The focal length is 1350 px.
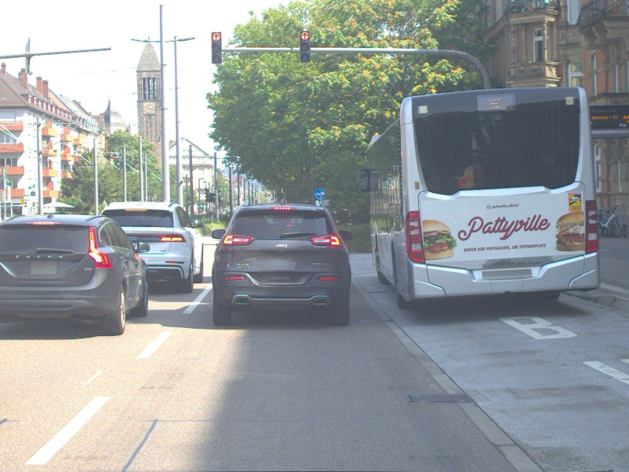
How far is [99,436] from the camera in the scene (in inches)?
365

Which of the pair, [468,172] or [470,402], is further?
[468,172]

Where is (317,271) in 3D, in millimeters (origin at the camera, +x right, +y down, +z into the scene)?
(43, 450, 17275)

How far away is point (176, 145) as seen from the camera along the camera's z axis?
5592 centimetres

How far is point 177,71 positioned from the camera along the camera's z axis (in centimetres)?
5581

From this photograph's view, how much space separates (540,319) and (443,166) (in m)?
2.41

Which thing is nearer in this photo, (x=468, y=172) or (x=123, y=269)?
(x=123, y=269)

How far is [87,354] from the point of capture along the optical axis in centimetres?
1447

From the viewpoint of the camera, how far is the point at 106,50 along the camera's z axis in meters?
34.1

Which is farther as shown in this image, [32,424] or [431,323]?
[431,323]

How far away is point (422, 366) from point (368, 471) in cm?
559

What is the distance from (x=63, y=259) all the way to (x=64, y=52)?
19.4m

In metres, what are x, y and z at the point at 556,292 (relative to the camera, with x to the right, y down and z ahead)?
(3.19, 0.74, 17.74)

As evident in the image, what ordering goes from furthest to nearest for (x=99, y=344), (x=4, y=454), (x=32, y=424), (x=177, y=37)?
(x=177, y=37)
(x=99, y=344)
(x=32, y=424)
(x=4, y=454)

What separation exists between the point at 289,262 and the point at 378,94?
58.8 m

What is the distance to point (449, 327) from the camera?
17.6 meters

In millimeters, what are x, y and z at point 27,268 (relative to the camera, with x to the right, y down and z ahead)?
(-3339, 375, 15629)

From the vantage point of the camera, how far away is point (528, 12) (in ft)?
237

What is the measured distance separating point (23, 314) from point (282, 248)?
3.49 meters

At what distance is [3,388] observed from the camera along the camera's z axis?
11654 mm

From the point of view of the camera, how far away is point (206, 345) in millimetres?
15449

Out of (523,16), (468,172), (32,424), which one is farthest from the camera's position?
(523,16)

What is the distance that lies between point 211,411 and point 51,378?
8.32 ft
